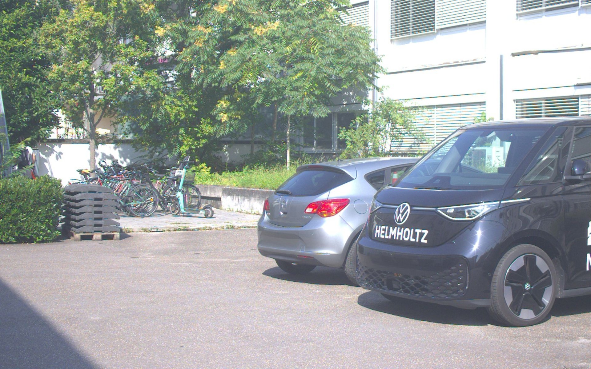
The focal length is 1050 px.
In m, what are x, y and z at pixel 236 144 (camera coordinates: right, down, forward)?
(-1.80, -1.12, 33.00)

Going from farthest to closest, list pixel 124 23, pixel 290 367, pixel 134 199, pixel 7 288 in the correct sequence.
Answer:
pixel 124 23 → pixel 134 199 → pixel 7 288 → pixel 290 367

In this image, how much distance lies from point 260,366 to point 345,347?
1137 mm

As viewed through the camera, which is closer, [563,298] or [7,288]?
[563,298]

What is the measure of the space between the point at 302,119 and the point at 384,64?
512 centimetres

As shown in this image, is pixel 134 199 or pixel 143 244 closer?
pixel 143 244

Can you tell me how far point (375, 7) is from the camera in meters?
30.0

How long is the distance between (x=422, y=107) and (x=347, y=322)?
61.0ft

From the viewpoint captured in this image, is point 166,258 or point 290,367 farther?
point 166,258

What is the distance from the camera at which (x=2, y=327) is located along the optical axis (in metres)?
9.12

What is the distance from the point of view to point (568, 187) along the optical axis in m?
9.53

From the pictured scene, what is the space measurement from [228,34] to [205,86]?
4.82ft

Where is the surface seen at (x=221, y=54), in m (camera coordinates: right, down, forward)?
(-1.83, -3.19, 26.87)

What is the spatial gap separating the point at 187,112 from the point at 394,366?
21.0 meters

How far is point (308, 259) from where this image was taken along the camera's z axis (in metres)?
12.0

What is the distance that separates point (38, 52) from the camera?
1186 inches

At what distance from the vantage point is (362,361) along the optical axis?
313 inches

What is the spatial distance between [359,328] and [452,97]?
1813cm

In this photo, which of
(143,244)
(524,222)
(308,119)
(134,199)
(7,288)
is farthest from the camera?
(308,119)

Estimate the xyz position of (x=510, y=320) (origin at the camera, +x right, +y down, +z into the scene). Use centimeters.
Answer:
(188, 121, 914)

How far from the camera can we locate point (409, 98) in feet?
93.7

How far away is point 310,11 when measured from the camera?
89.2ft

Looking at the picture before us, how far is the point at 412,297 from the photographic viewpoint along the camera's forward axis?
9.86 metres
